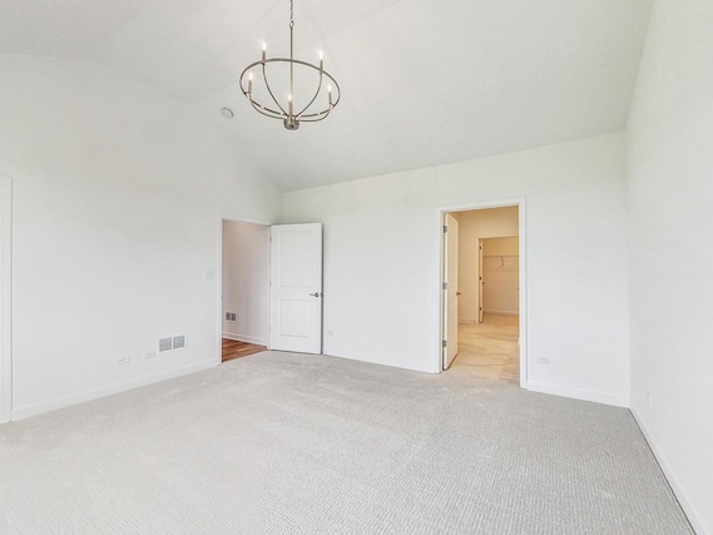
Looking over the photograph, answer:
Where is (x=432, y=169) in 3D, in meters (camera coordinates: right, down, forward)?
(1.01, -1.29, 4.36)

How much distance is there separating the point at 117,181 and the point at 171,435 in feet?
8.97

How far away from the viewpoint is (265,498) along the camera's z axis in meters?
1.93

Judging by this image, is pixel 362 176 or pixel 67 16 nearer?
pixel 67 16

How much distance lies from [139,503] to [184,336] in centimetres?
260

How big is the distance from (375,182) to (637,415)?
3.87 meters

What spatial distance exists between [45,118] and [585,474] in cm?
531

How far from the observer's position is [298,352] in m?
5.30

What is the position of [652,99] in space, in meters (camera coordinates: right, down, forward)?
(2.12, -1.20, 2.35)

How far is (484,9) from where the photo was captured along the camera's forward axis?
250 cm

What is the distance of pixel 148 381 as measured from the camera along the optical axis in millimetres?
3877

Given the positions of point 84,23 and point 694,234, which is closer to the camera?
point 694,234

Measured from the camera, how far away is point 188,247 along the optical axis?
4.29 metres

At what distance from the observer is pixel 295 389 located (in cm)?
370

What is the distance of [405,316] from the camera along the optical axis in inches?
179

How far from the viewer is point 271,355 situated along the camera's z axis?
5.16 m

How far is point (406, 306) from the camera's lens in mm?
4536

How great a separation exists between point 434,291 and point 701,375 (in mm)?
2809

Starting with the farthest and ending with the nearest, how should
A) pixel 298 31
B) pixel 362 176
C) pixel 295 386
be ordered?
pixel 362 176 → pixel 295 386 → pixel 298 31

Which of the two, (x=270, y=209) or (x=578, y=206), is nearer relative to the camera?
(x=578, y=206)

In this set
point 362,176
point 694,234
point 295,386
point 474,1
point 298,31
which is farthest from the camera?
point 362,176

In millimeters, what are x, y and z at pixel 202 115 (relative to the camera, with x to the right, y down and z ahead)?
(-2018, -1989, 4370)

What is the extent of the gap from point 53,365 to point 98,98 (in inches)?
108
